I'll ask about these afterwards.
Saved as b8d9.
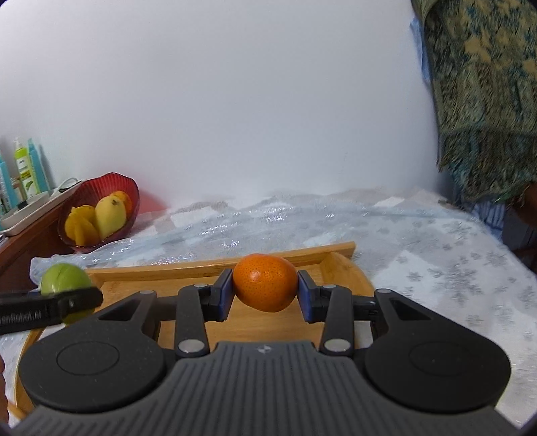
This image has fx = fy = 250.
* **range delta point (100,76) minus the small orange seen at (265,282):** 35 centimetres
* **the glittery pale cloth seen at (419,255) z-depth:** 28 centimetres
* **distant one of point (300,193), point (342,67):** point (300,193)
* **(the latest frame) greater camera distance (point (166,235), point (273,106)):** point (273,106)
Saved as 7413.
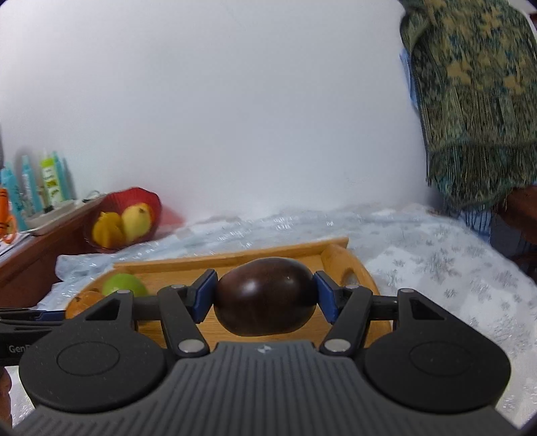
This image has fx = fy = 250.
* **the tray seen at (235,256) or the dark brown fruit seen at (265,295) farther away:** the tray
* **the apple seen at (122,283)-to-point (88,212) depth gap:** 31 centimetres
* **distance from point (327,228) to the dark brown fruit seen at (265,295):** 37 centimetres
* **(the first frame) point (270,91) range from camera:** 49 centimetres
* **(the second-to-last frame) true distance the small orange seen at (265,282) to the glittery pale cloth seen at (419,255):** 25 centimetres
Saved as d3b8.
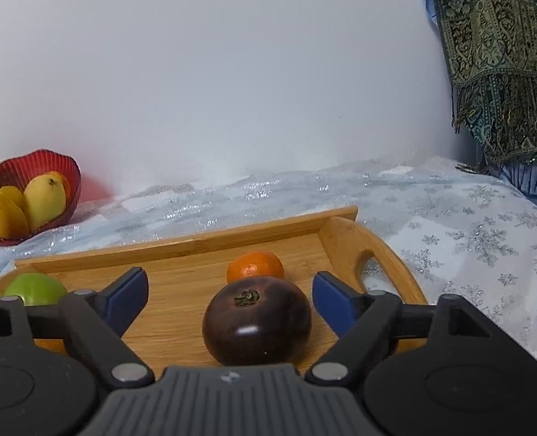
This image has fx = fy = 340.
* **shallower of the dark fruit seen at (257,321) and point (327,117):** the dark fruit seen at (257,321)
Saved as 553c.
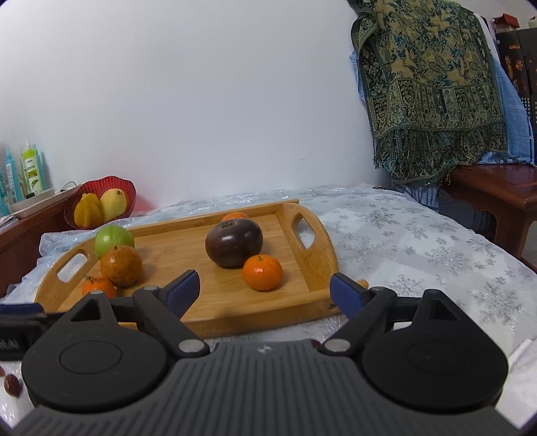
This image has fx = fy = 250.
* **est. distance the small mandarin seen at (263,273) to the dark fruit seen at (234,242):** 5 centimetres
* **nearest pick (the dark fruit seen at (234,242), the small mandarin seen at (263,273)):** the small mandarin
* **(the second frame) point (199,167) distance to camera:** 65 centimetres
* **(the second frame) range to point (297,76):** 55 centimetres
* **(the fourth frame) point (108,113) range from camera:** 63 centimetres
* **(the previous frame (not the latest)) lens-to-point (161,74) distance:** 55 centimetres
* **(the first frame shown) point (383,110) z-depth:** 49 centimetres
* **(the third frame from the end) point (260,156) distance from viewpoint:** 63 centimetres
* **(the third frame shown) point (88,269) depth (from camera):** 33 centimetres
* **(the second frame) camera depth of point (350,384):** 4 centimetres
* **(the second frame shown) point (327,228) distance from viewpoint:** 46 centimetres
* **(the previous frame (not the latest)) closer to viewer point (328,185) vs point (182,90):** point (328,185)
